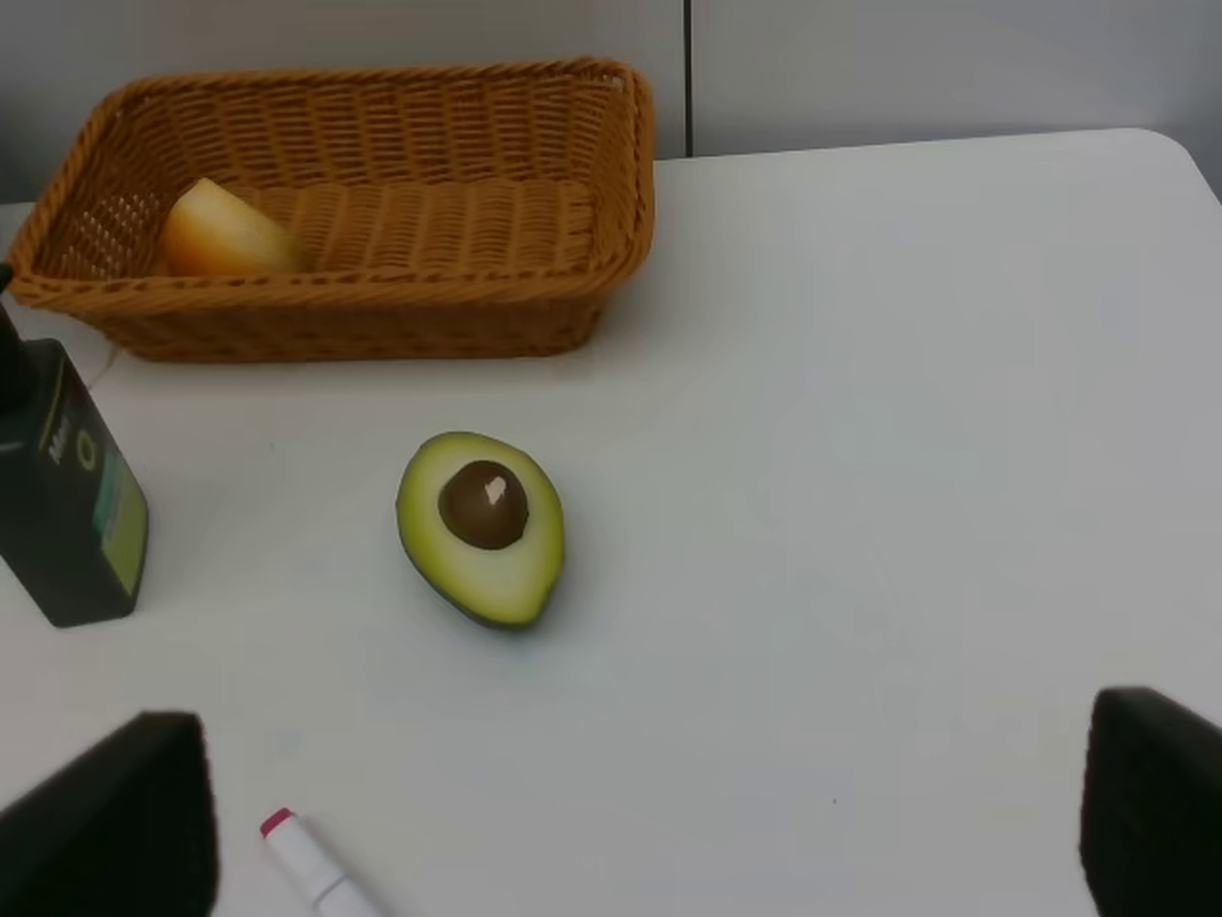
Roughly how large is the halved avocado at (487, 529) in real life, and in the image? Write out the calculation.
Real span ≈ 7.2 cm
Opposite edges: (400, 486), (560, 566)
Span in the image = √((560 - 400)² + (566 - 486)²) = 179 px
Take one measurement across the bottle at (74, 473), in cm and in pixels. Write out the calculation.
Real span ≈ 10.6 cm
Opposite edges: (74, 367), (74, 625)
Span in the image = 625 - 367 = 258 px
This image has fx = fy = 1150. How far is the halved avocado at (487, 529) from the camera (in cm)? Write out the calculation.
Depth = focal length · real span / span in the image = 1150 · 7.2 / 179 = 46.3 cm
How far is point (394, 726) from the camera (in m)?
0.431
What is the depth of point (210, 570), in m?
0.490
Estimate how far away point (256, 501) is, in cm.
51.5
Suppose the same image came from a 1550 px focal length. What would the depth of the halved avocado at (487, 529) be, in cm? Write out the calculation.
Depth = focal length · real span / span in the image = 1550 · 7.2 / 179 = 62.3 cm
